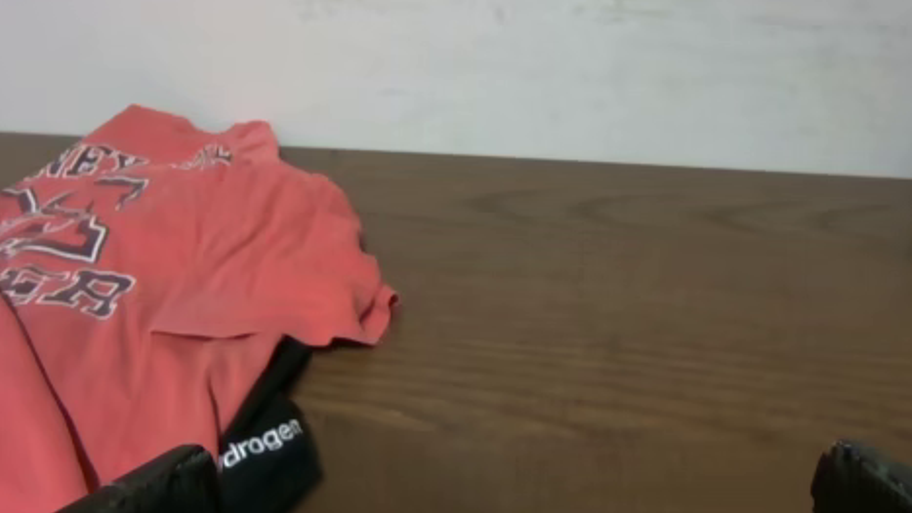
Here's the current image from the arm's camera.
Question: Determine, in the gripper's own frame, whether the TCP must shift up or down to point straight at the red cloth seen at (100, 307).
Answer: down

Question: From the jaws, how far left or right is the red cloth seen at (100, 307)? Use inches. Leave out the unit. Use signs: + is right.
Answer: -9

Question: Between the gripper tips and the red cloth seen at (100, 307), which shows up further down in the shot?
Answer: the gripper tips

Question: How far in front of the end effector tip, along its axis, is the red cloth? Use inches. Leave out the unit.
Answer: 9

